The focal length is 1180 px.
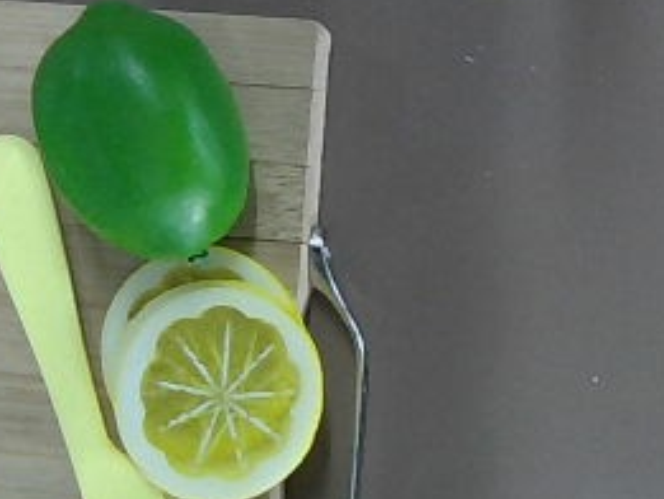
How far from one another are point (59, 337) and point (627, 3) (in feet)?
0.63

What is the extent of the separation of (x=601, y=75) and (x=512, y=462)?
11.7 cm

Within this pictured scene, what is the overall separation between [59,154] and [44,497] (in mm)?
107

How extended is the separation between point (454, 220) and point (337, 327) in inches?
1.86

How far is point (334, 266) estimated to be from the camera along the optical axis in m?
0.35

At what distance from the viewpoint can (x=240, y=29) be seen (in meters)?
0.34

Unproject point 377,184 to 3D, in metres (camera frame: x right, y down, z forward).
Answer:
(0.014, -0.019, 0.352)

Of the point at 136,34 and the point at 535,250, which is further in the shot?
the point at 535,250

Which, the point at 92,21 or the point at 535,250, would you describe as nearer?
the point at 92,21

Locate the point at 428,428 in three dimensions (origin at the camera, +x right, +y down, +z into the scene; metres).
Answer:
(0.029, 0.053, 0.351)

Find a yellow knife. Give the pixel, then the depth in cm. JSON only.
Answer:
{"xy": [82, 421], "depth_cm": 34.5}

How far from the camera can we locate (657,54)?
337mm

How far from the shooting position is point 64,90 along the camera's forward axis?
1.002ft

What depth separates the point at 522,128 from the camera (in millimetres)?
344

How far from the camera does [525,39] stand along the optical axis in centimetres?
34.4

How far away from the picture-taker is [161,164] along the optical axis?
0.30 metres

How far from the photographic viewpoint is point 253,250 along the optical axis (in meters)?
0.34

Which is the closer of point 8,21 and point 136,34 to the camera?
point 136,34
